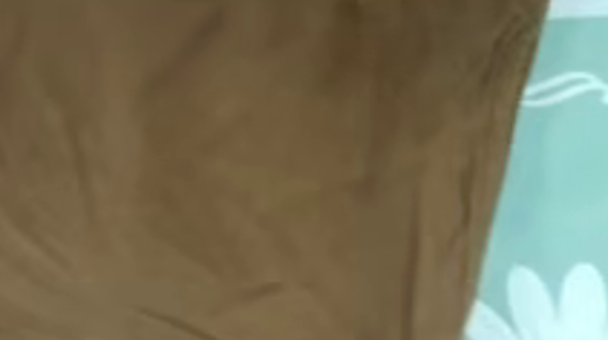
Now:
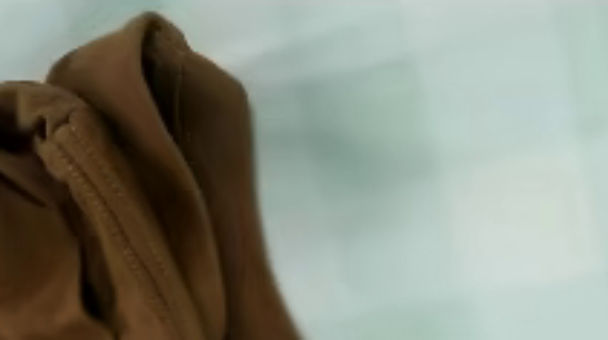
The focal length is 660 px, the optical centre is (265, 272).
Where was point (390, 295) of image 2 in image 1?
out of view
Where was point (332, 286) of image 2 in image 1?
out of view
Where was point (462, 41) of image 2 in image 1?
out of view
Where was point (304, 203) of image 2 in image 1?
out of view
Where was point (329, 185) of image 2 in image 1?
out of view
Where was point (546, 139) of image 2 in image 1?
out of view
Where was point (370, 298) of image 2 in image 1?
out of view
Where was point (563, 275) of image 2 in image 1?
out of view
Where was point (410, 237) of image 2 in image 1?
out of view
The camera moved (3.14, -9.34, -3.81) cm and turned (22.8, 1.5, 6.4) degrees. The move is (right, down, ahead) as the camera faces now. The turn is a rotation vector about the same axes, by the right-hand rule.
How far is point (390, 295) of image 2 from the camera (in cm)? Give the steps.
Same point in image 1: out of view, so can't triangulate
Estimated depth ≈ 23.1 cm
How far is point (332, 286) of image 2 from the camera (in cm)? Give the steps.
Same point in image 1: out of view, so can't triangulate
Estimated depth ≈ 23.8 cm
